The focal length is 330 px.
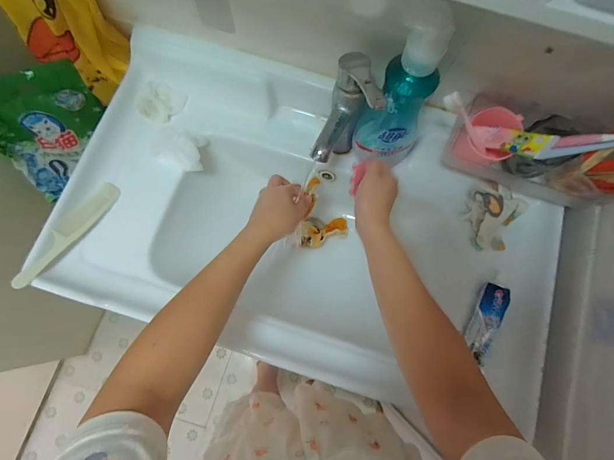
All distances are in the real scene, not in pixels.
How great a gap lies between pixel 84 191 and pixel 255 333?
37.3 cm

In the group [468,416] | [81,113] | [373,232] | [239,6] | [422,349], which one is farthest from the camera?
[81,113]

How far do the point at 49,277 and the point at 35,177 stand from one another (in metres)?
0.387

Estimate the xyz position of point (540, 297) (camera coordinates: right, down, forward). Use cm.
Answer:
(37.2, 10.8, 52.5)

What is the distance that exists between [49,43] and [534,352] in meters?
0.940

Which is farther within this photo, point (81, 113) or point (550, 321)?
point (81, 113)

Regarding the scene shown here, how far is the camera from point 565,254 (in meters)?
0.534

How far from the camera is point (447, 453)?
1.056ft

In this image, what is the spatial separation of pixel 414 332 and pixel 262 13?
50.1 centimetres

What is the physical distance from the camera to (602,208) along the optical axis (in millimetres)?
524

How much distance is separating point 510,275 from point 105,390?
584 millimetres

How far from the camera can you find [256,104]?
612 mm

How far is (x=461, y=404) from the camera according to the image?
0.330 m

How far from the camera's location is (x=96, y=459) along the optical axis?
22.9cm

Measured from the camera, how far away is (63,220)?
1.745 feet

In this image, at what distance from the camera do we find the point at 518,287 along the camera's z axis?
1.766 ft

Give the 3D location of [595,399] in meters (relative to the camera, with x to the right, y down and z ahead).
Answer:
(0.383, 0.225, 0.436)

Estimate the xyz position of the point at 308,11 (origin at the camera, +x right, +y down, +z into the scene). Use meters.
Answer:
(0.003, -0.315, 0.474)

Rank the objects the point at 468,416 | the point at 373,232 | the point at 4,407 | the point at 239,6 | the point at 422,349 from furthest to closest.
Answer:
the point at 4,407, the point at 239,6, the point at 373,232, the point at 422,349, the point at 468,416

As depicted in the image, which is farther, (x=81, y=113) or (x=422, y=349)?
(x=81, y=113)

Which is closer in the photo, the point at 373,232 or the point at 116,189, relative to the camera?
the point at 373,232

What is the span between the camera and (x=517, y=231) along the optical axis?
0.571m

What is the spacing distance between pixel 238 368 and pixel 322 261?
78.7 centimetres
